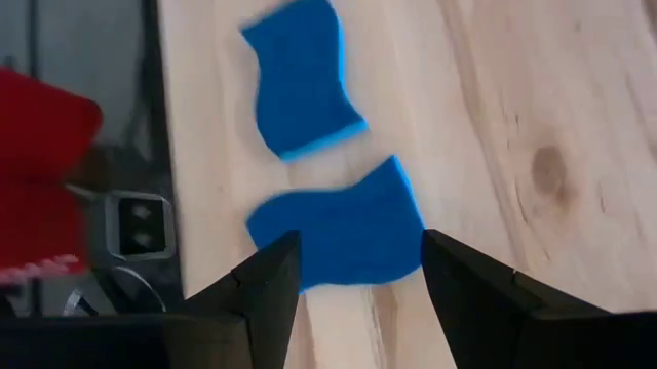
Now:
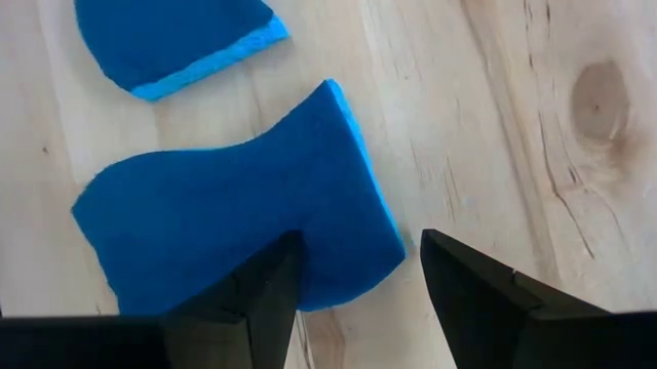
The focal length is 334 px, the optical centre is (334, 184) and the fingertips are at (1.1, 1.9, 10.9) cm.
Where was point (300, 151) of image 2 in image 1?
[376, 193]
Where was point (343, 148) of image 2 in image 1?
[400, 193]
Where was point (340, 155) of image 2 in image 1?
[398, 197]
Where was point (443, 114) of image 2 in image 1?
[458, 174]
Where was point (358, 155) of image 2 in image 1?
[410, 199]
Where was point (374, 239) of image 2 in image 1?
[414, 246]
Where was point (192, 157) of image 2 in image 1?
[315, 195]
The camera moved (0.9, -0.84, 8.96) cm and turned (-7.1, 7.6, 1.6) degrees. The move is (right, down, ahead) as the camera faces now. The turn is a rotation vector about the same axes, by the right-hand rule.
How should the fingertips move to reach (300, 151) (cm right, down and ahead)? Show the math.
In image 1: (376, 193)
Lens distortion: small
Without the rotation = (376, 193) rotated by (7.1, -7.6, -1.6) degrees = (331, 151)
Shift in x = 331 - 300 = 31 px
Pixels from centre = 331 - 334 = -3 px
Depth = (focal length × move right - pixels from centre × move ahead) / shift = (334 × 0.9 - (-3) × 8.96) / 31 = (300.6 - (-26.88)) / 31 = 327.48 / 31 = 10.6 cm
Right of the camera = (x - centre x) × depth / focal length = (300 - 334) × 10.6 / 334 = -1.1 cm
Down from the camera = (y - centre y) × depth / focal length = (151 - 184) × 10.6 / 334 = -1.0 cm
Offset = (right, down, depth) - fingertips = (-1.1, -1.0, 10.6) - (1.1, 1.9, 10.9) = (-2.2, -2.9, -0.3) cm
Is that point where the fingertips would close? no
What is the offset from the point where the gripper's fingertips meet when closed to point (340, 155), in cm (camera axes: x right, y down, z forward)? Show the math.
In image 1: (398, 197)
Lens distortion: small
Without the rotation = (398, 197) rotated by (7.1, -7.6, -1.6) degrees = (353, 154)
Shift in x = 353 - 340 = 13 px
Pixels from centre = 353 - 334 = 19 px
Depth = (focal length × move right - pixels from centre × move ahead) / shift = (334 × 0.9 - 19 × 8.96) / 13 = (300.6 - 170.24) / 13 = 130.36 / 13 = 10.0 cm
Right of the camera = (x - centre x) × depth / focal length = (340 - 334) × 10.0 / 334 = 0.2 cm
Down from the camera = (y - centre y) × depth / focal length = (155 - 184) × 10.0 / 334 = -0.9 cm
Offset = (right, down, depth) - fingertips = (0.2, -0.9, 10.0) - (1.1, 1.9, 10.9) = (-0.9, -2.8, -0.9) cm
Is that point where the fingertips would close? no
